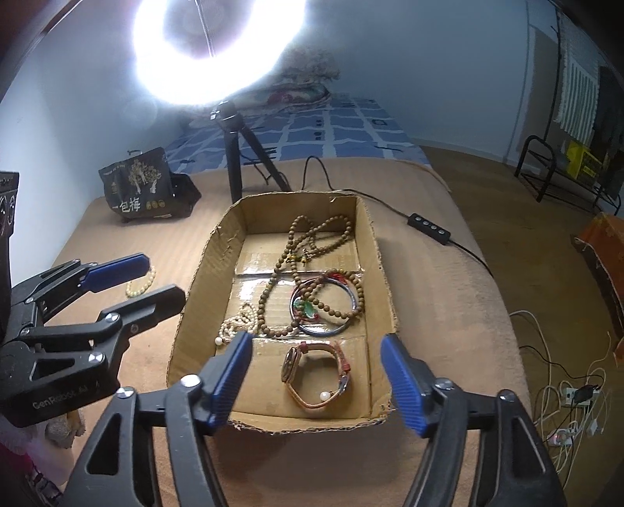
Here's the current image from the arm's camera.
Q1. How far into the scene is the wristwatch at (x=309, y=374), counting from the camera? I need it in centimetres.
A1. 20.8

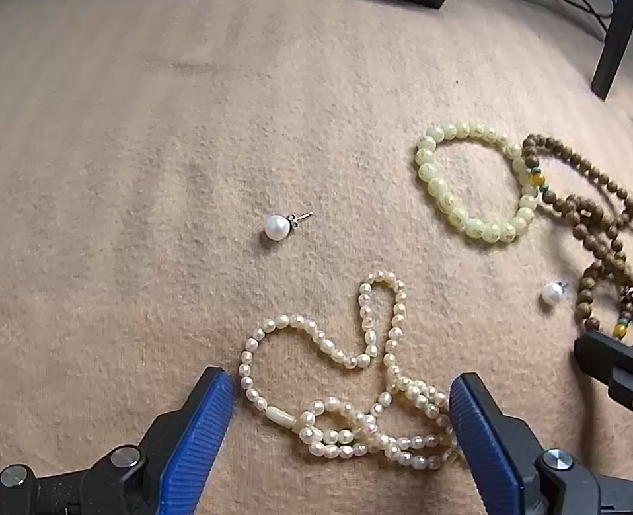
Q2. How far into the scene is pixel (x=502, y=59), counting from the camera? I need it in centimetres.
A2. 21.2

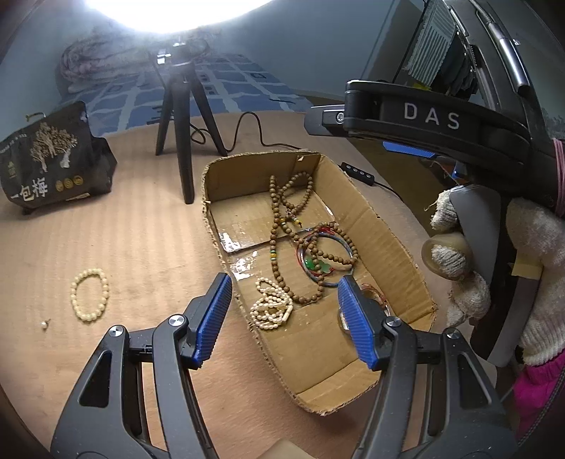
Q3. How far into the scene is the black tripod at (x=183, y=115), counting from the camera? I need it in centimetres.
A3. 21.7

